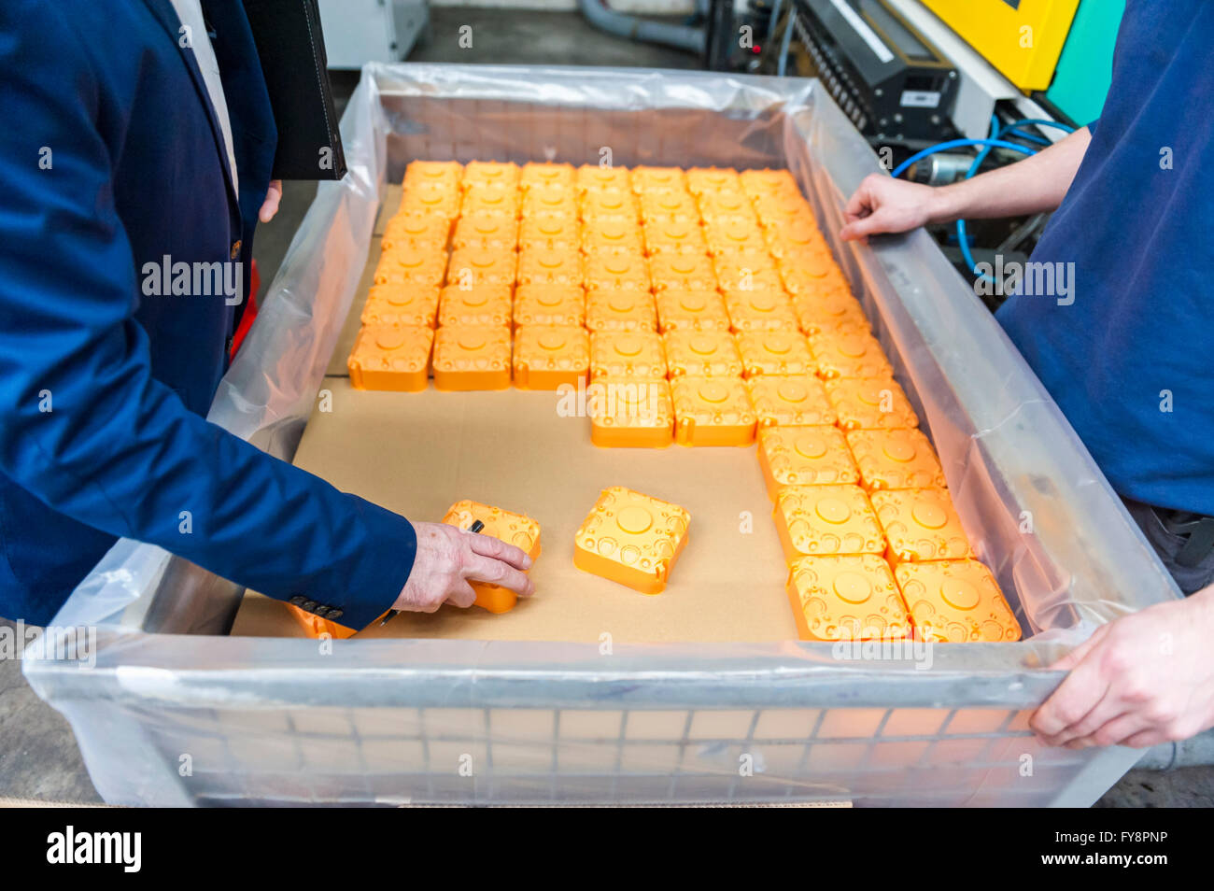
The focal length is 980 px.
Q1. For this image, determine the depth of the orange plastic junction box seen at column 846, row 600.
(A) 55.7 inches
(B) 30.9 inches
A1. B

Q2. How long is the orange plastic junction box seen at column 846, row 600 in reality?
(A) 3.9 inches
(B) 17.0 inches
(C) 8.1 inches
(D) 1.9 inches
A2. A

